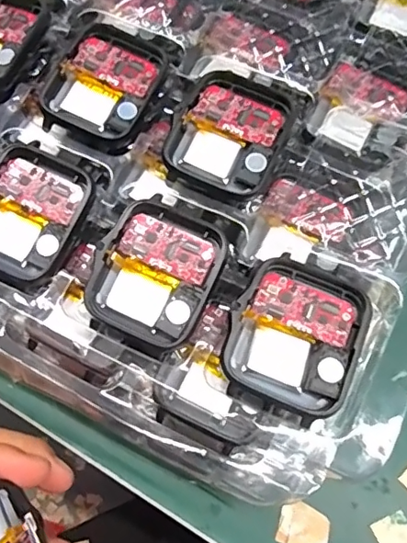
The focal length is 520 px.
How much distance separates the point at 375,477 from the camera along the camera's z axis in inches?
8.97

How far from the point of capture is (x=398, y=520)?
0.22m

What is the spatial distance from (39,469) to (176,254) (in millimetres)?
99

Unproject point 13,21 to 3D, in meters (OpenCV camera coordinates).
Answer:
(-0.075, -0.098, 0.196)

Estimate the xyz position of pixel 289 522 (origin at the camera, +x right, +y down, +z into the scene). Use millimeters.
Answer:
(35, 104, 218)

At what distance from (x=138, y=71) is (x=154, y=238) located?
0.223ft

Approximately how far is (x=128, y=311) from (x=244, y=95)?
0.09 meters

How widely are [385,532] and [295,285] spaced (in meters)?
0.12

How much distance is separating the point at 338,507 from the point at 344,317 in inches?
4.11

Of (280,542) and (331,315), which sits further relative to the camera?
(280,542)

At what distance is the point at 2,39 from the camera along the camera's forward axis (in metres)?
0.20

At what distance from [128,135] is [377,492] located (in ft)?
0.58

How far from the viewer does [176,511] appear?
22.1cm

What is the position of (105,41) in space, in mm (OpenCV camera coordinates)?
(-38, -87, 193)

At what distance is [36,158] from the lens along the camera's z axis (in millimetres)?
176

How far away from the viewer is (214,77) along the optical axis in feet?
0.62

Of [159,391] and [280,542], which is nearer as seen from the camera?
[159,391]

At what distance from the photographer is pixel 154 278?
0.551 ft

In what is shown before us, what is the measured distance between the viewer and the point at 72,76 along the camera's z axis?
0.19 m

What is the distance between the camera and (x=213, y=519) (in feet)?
0.72
